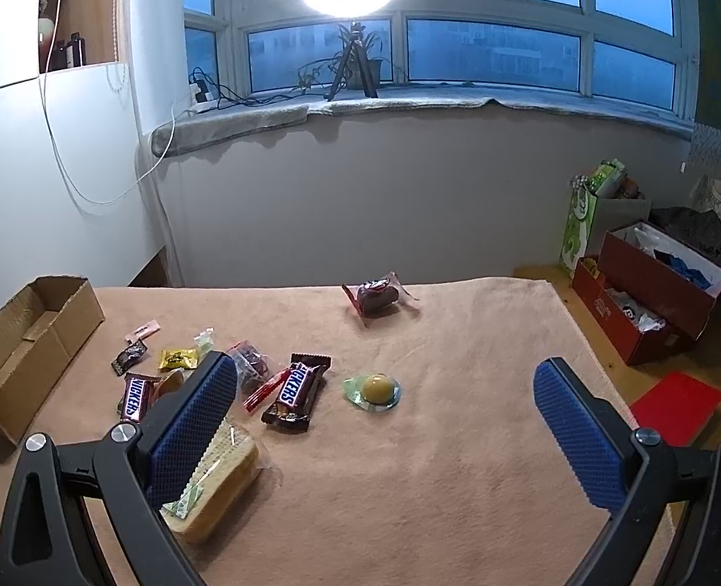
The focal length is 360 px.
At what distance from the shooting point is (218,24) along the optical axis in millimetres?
1069

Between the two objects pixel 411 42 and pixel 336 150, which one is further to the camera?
pixel 411 42

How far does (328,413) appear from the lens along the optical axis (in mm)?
303

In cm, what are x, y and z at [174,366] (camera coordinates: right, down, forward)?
(-20.2, 8.4, 35.0)

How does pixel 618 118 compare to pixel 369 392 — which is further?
pixel 618 118

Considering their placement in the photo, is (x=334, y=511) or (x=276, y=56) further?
(x=276, y=56)

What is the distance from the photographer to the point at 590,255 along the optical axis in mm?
756

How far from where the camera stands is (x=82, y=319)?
37.4 cm

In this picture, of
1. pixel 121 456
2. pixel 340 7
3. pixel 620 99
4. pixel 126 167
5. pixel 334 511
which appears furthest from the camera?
pixel 620 99

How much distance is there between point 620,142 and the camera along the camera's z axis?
0.686 meters

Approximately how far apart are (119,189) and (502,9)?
1.561 m

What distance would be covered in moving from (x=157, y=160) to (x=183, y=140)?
0.303 feet

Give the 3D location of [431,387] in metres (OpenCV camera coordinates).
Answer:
(0.064, 0.087, 0.318)

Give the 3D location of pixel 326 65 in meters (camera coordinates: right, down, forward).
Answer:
(-0.135, -0.807, 1.103)

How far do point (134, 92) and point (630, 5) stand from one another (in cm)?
208.2

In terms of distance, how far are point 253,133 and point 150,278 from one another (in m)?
0.527

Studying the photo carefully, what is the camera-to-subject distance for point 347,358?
14.13 inches

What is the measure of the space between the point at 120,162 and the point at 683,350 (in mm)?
1366

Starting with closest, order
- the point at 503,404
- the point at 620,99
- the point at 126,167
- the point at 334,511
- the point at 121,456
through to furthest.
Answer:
the point at 121,456, the point at 334,511, the point at 503,404, the point at 126,167, the point at 620,99

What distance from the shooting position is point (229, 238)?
893mm

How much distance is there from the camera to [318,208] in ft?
2.745

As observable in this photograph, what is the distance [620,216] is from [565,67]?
1016mm

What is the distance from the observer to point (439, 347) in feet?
1.180
